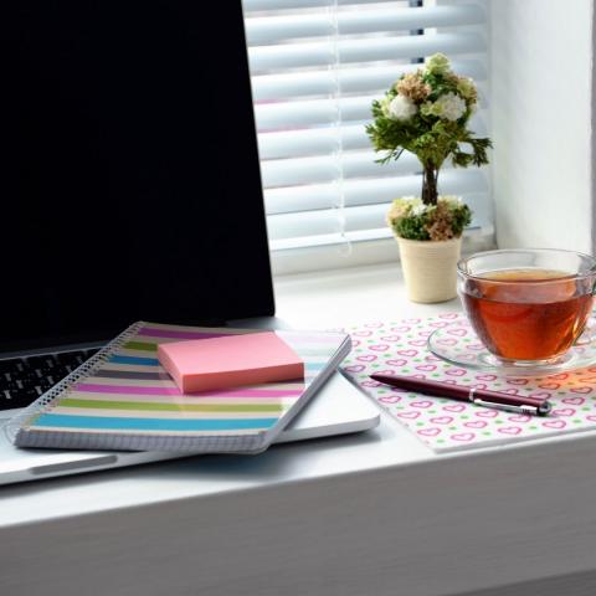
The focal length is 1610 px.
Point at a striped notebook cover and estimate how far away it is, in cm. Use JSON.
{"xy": [159, 404], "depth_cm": 98.5}
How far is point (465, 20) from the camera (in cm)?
140.5
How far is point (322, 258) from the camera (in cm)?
142.6
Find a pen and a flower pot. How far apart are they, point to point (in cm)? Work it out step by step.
Pen: pixel (468, 394), depth ≈ 101.4 cm
Flower pot: pixel (430, 268), depth ≈ 128.3 cm
Offset across the image ≈ 8.4 cm
Depth offset = 128.3 - 101.4 = 26.9 cm
Distance = √(offset across the image² + depth offset²) = √(8.4² + 26.9²) = 28.2 cm
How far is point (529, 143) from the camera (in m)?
1.367
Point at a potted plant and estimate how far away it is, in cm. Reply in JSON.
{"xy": [433, 143], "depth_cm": 125.4}
